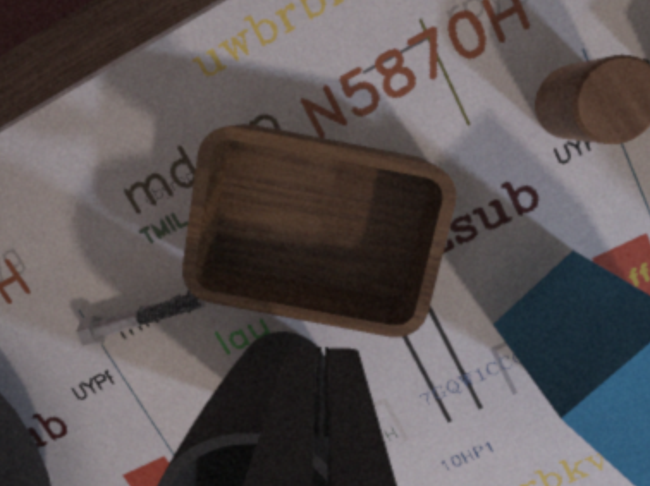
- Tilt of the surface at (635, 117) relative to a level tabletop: 0°
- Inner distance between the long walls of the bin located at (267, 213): 0.045m
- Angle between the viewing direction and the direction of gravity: 15°
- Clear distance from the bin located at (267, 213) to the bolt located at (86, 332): 0.008m
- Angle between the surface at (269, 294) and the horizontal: 88°
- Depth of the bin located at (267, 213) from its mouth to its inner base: 0.023m
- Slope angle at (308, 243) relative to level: 0°
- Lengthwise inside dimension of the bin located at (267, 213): 0.066m
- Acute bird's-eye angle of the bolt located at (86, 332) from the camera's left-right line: 18°
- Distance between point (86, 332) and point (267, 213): 0.074m
